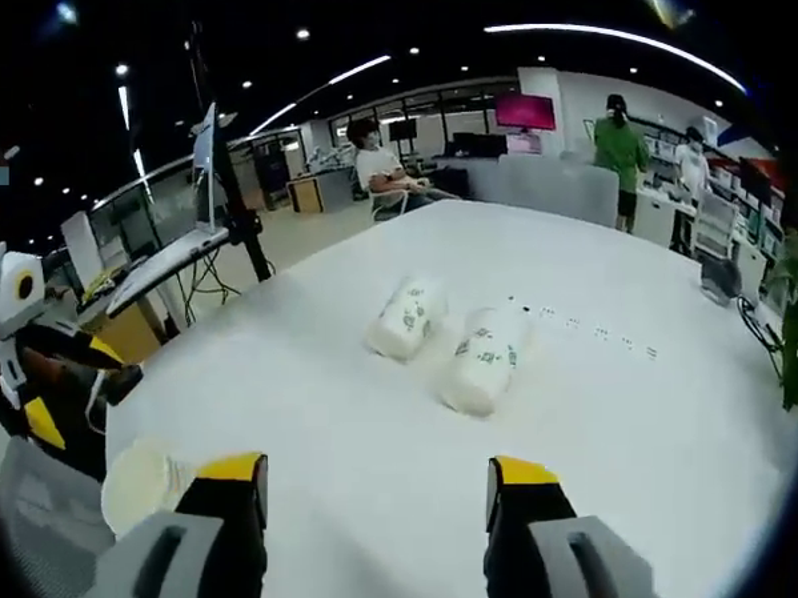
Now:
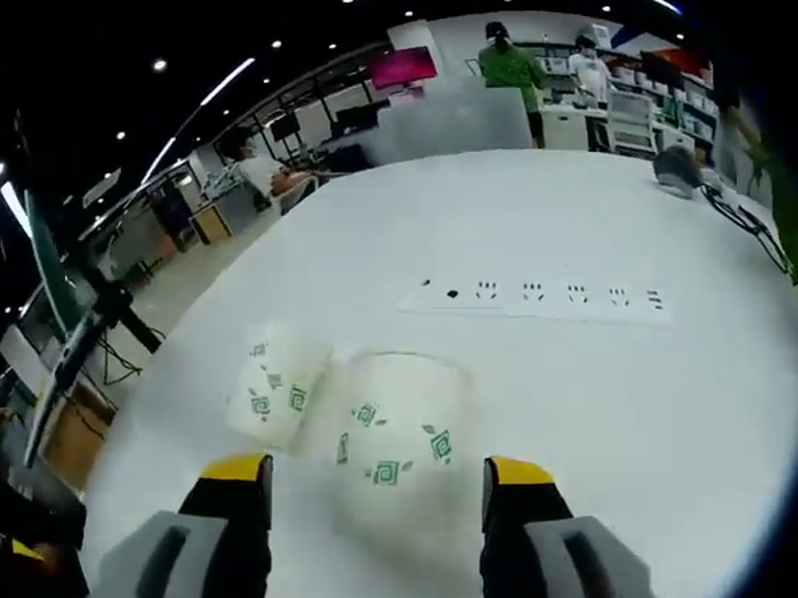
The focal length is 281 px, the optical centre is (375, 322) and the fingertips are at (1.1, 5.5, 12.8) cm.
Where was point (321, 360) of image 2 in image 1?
[442, 315]
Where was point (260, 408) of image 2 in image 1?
[409, 322]
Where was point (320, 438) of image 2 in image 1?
[428, 360]
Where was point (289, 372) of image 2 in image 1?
[428, 311]
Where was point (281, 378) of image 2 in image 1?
[424, 312]
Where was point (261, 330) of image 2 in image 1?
[417, 282]
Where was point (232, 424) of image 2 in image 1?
[387, 325]
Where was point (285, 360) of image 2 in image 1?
[429, 303]
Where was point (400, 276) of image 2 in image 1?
[491, 285]
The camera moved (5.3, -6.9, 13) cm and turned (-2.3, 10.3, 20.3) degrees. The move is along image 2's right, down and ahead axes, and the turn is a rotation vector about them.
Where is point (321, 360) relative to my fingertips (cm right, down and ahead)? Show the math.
In image 1: (442, 315)
Lens distortion: small
With the camera's turn undone = (442, 315) rotated by (2.3, -10.3, -20.3) degrees = (383, 291)
Parallax in y = 291 - 360 = -69 px
Pixels from centre = 291 - 322 = -31 px
Depth = (focal length * move down - pixels from centre * move ahead) / parallax = (281 * (-6.9) - (-31) * 13) / (-69) = (-1938.9 - (-403)) / (-69) = -1535.9 / (-69) = 22.3 cm
Right of the camera = (x - centre x) * depth / focal length = (321 - 375) * 22.3 / 281 = -4.3 cm
Down from the camera = (y - centre y) * depth / focal length = (360 - 322) * 22.3 / 281 = 3.0 cm
Offset = (right, down, depth) - fingertips = (-4.3, 3.0, 22.3) - (1.1, 5.5, 12.8) = (-5.4, -2.5, 9.5) cm
Between the fingers? no
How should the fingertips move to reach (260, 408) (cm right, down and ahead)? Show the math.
In image 1: (409, 322)
Lens distortion: too large to triangulate
Depth: about 16.5 cm
Right of the camera: about -7.4 cm
Down from the camera: about 5.6 cm
Offset = (right, down, depth) - fingertips = (-7.4, 5.6, 16.5) - (1.1, 5.5, 12.8) = (-8.5, 0.1, 3.7) cm
Between the fingers? no
